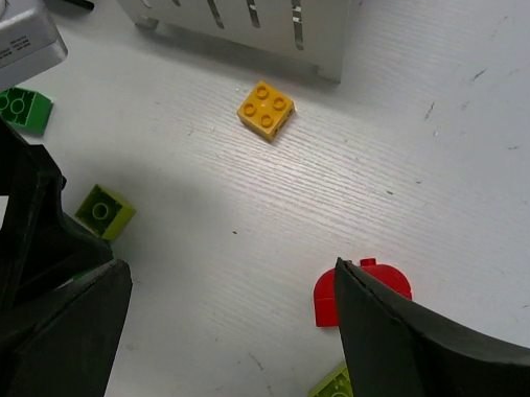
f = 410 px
If the image is read out row by row starting from the top, is the red arched lego at x=324, y=285 reached after the yellow lego at x=266, y=110?
yes
Numbering them 1 and 2 from the left in this photo, which gets number 1, the green lego at x=104, y=212 or the red arched lego at x=324, y=285?
the green lego
If the green lego at x=104, y=212 slides left in the image, does the sideways gap between it and the yellow lego at x=266, y=110 get smaller?
no
